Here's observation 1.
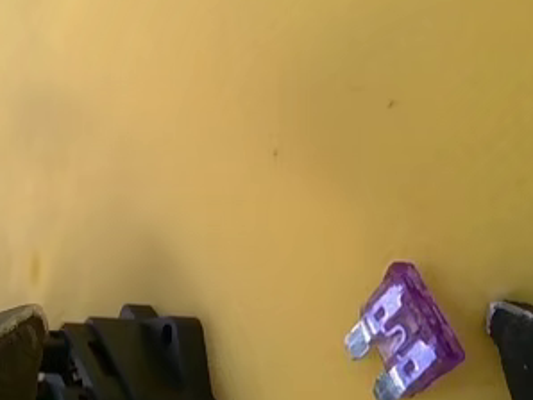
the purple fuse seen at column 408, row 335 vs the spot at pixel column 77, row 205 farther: spot at pixel column 77, row 205
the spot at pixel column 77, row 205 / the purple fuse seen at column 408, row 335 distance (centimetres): 13.9
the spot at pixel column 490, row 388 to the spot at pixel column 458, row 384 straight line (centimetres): 0.5
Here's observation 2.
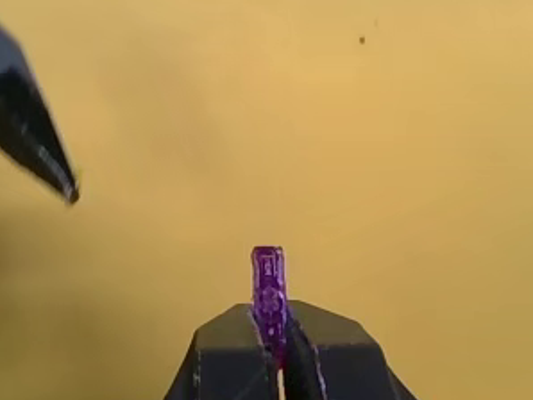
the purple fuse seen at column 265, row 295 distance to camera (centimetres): 9.6
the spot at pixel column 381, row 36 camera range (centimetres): 26.8
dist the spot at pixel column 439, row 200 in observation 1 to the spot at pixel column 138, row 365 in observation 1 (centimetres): 7.2
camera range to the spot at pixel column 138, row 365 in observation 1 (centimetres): 14.5
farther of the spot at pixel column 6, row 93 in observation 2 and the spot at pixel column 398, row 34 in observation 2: spot at pixel column 398, row 34 in observation 2
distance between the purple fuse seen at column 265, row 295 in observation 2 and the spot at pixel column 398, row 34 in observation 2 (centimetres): 19.4
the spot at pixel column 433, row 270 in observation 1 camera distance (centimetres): 10.9
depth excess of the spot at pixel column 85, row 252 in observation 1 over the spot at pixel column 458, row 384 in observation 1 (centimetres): 10.4
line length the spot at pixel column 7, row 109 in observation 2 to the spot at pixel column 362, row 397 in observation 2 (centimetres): 10.7
